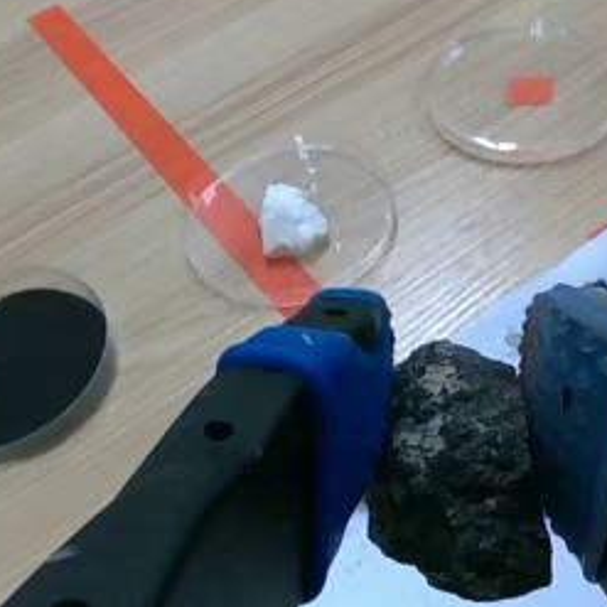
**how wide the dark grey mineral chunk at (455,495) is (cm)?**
The dark grey mineral chunk at (455,495) has a width of 2.2 cm.

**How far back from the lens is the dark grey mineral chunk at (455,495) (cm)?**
The z-distance from the camera to the dark grey mineral chunk at (455,495) is 13.4 cm.

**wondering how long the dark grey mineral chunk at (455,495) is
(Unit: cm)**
At its longest, the dark grey mineral chunk at (455,495) measures roughly 3.7 cm.

